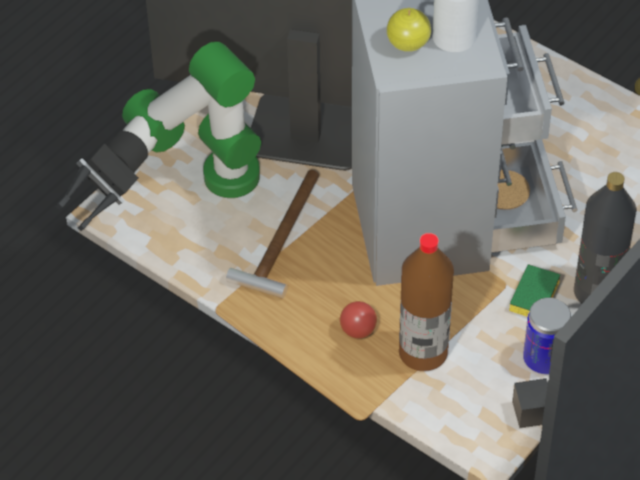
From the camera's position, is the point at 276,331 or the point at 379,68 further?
the point at 276,331

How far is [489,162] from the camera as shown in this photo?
335.1 cm

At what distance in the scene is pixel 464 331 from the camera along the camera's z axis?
350.6cm

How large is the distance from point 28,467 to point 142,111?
1043 millimetres

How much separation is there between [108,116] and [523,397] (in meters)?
1.93

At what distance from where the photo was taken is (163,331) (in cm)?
453.4

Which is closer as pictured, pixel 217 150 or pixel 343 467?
pixel 217 150

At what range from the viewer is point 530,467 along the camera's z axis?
14.077ft

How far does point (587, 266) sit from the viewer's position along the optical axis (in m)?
3.46

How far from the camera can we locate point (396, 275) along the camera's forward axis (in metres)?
3.55

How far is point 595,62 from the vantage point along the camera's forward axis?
199.23 inches

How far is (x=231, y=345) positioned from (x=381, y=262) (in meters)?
1.06

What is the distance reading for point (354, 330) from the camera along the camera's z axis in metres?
3.45

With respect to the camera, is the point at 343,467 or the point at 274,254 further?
the point at 343,467

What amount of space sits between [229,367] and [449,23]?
1495mm

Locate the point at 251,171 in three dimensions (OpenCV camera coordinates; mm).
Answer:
(-129, -129, 3703)

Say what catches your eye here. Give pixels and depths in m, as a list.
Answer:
- hammer (276, 245): 3.600 m

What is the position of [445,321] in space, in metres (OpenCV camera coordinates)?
(0.214, 0.139, 3.359)
